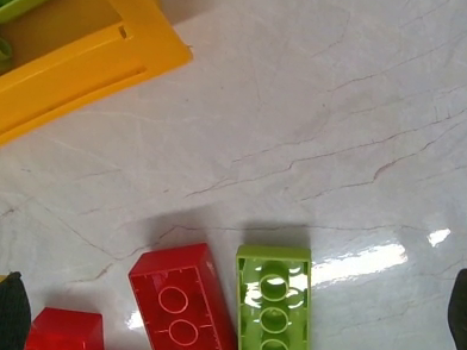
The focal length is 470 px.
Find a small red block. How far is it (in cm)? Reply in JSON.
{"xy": [176, 286], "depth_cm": 19.7}
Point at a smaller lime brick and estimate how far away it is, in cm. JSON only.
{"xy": [274, 274], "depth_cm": 19.8}
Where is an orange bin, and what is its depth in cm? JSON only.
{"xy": [99, 39], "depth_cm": 15.6}
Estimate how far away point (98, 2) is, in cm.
19.4
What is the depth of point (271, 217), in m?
0.206
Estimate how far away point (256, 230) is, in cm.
20.9
